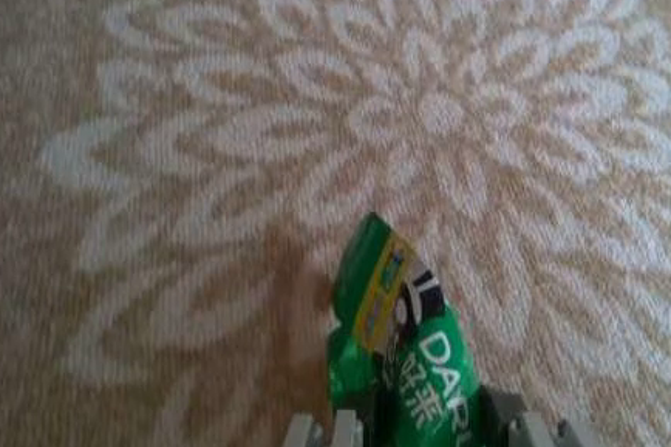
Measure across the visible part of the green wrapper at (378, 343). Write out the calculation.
Physical size: about 5.4 cm
Edge pixels: (328, 349), (460, 335)
Size in pixels = sqrt((460 - 328)^2 + (349 - 335)^2) = 133 px
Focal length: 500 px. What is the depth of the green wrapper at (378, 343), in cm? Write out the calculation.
Depth = focal length * physical size / size in pixels = 500 * 5.4 / 133 = 20.3 cm
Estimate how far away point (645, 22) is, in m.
0.398
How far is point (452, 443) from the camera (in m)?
0.178
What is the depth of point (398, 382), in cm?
18.4
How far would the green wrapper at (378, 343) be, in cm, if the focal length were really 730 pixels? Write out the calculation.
Depth = focal length * physical size / size in pixels = 730 * 5.4 / 133 = 29.6 cm
